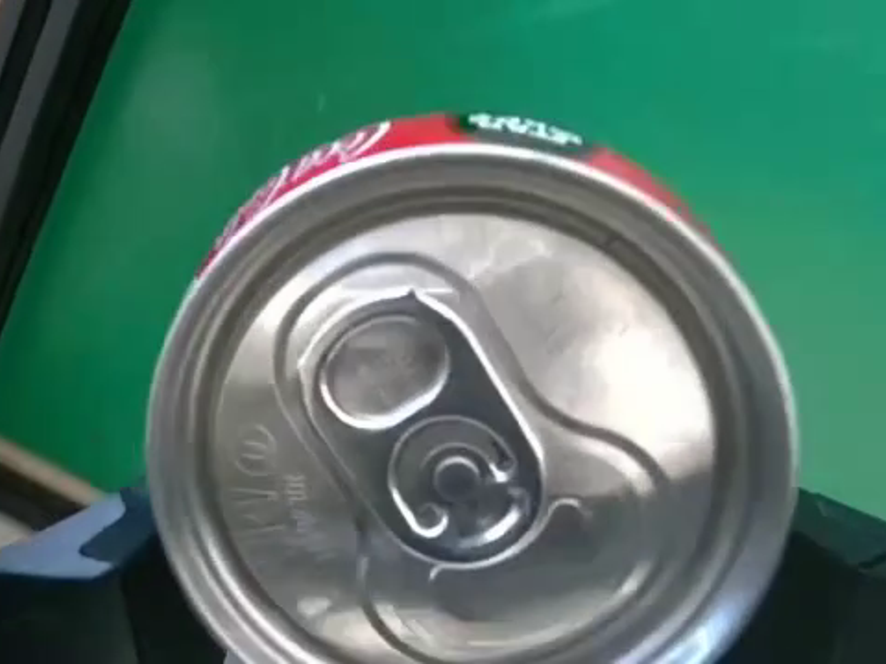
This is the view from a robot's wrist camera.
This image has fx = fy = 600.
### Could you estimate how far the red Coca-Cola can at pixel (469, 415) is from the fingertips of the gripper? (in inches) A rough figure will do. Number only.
2

